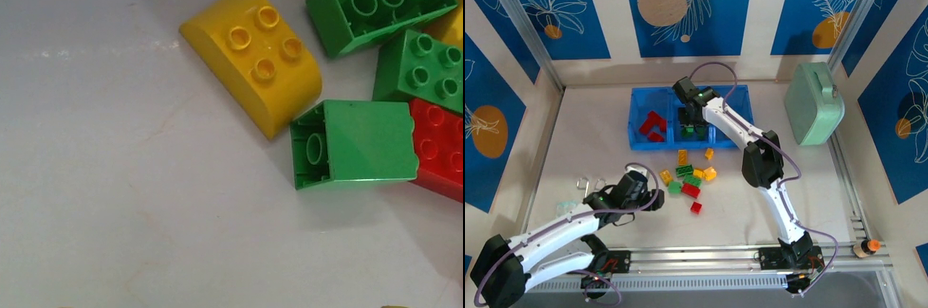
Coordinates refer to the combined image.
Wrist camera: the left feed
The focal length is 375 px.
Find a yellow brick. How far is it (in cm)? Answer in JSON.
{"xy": [251, 56], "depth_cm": 14.9}
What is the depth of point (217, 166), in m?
0.161
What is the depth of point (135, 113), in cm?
15.5
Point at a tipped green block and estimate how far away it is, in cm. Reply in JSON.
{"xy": [354, 141], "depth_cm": 14.2}
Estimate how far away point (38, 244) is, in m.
0.140
